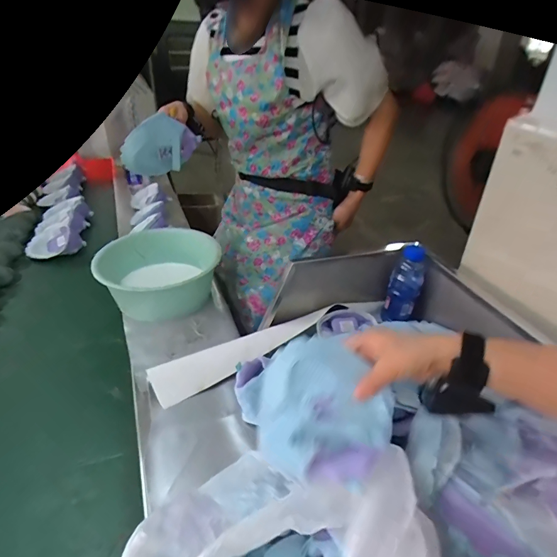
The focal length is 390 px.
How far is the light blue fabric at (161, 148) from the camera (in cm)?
88.5
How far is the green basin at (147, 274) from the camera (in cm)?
101.2
